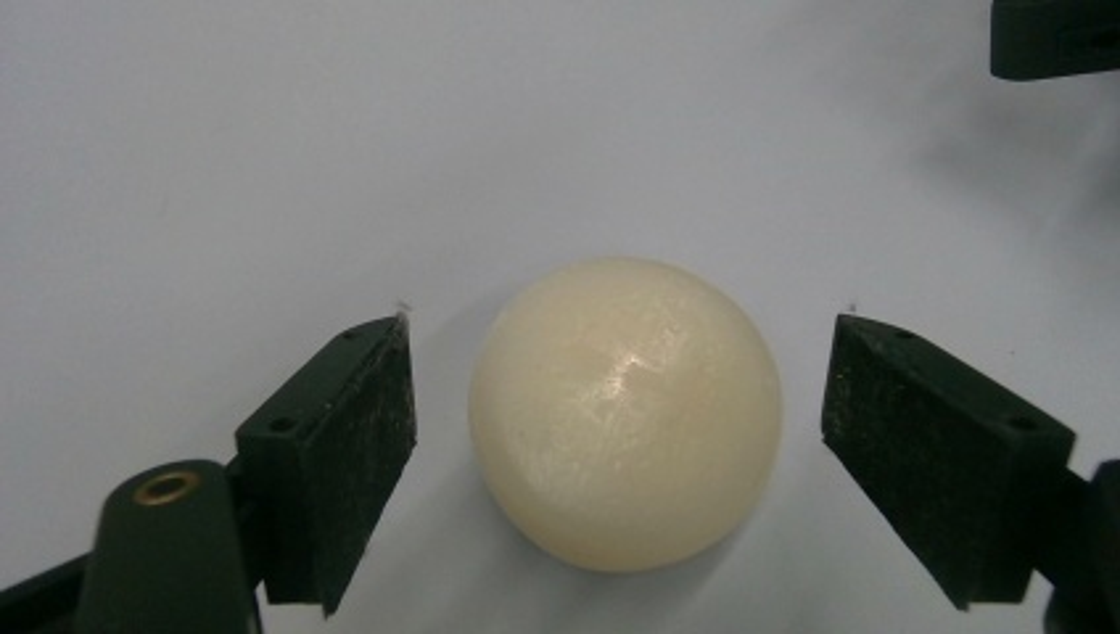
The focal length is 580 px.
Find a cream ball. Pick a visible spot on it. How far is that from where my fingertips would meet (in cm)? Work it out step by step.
Where the fingertips would meet: pixel (609, 355), depth ≈ 11.4 cm
Cream ball: pixel (627, 413), depth ≈ 11.2 cm
Ahead = object depth − fingertip depth = 11.2 − 11.4 = -0.2 cm
Right of the fingertips ≈ 0.3 cm
Down from the fingertips ≈ 1.1 cm
Straight-line distance = √(ahead² + right² + down²) = √((-0.2)² + 0.3² + 1.1²) = 1.2 cm
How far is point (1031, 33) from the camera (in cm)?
16.3
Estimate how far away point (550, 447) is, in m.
0.109
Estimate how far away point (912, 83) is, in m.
0.214
